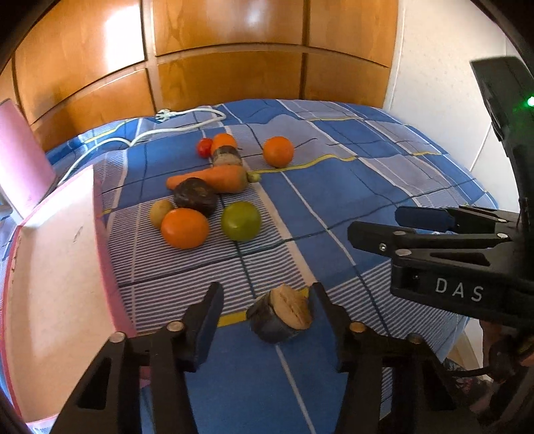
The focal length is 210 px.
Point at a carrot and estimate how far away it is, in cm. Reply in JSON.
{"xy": [214, 178], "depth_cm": 19.3}
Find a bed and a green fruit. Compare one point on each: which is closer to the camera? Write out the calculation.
Bed: pixel (350, 186), depth ≈ 21.9 cm
Green fruit: pixel (240, 220), depth ≈ 15.2 cm
Depths: 15.2 < 21.9
Closer: green fruit
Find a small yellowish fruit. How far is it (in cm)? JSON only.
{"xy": [160, 212], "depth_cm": 16.4}
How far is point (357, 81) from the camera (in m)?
0.478
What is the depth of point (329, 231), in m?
0.173
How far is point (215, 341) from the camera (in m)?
0.114
